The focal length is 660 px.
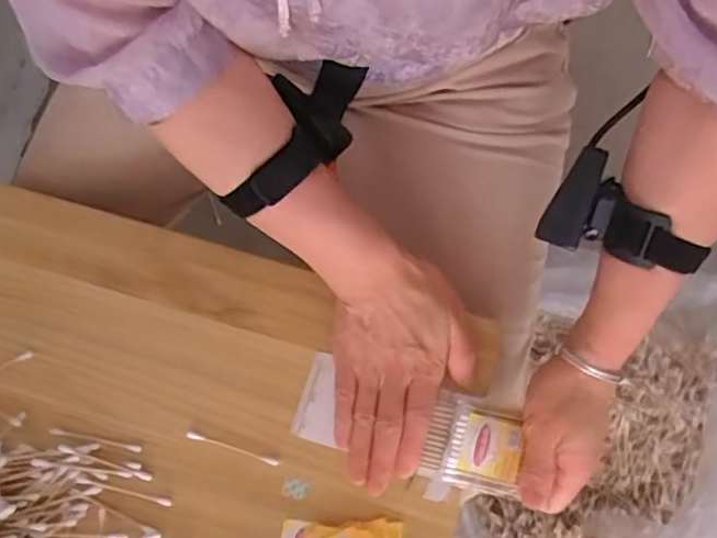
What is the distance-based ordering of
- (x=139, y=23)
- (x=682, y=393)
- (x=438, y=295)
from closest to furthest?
(x=139, y=23) < (x=438, y=295) < (x=682, y=393)

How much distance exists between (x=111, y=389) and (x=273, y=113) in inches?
9.20

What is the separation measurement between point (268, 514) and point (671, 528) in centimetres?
50.9

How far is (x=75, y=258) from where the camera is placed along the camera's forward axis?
493mm

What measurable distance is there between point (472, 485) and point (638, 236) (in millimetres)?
197

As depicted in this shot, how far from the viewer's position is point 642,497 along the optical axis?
30.37 inches

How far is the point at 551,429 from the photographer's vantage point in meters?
0.420

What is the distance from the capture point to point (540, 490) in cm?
42.7

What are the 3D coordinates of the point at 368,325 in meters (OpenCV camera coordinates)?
(0.007, 0.038, 0.445)

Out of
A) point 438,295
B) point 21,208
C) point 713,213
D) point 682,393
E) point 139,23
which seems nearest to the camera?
point 139,23

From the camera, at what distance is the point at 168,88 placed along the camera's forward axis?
34.6cm

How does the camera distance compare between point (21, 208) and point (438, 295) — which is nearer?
point (438, 295)

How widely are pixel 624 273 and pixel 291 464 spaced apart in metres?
0.258

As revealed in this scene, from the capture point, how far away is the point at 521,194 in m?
0.523

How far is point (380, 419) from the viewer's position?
449 millimetres

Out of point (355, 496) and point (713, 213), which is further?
point (355, 496)

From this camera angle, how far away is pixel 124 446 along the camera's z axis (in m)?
0.461

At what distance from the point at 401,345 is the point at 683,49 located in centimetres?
24.3

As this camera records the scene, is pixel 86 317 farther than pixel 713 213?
Yes

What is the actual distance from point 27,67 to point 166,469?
66.9 centimetres

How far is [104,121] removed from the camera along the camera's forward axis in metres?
0.505

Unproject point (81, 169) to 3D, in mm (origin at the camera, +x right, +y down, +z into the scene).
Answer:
(-211, -76, 507)

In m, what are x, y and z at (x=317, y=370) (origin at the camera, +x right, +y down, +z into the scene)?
(-0.029, 0.073, 0.473)
